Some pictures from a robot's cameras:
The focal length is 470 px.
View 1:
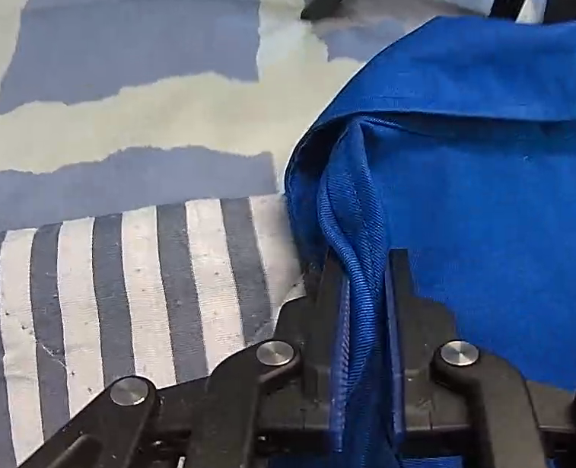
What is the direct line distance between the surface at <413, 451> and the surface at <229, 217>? Best guess: 10.1 centimetres.
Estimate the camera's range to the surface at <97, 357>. The depth is 13.3 centimetres.
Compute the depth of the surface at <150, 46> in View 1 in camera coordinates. It's 18.3 centimetres away.
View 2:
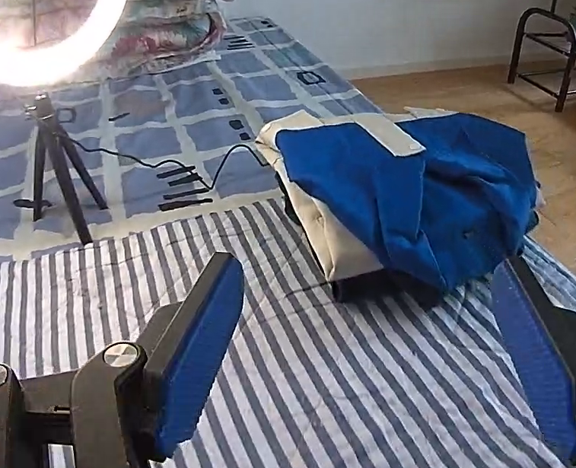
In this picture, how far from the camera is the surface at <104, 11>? That's 49.9 centimetres.
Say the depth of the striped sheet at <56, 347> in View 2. Maybe 46.7 centimetres.
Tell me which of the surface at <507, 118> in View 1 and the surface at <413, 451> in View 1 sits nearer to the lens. I'd say the surface at <413, 451> in View 1.
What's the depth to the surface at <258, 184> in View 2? Its depth is about 71.9 centimetres.
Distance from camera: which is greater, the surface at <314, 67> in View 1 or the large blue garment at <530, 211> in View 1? That's the surface at <314, 67> in View 1.
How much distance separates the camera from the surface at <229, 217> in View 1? About 15.3 centimetres.
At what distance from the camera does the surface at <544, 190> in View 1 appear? Looks like 14.2 centimetres.
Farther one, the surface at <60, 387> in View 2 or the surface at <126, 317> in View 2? Probably the surface at <126, 317> in View 2.
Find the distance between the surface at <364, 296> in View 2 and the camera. Close to 53.1 centimetres.
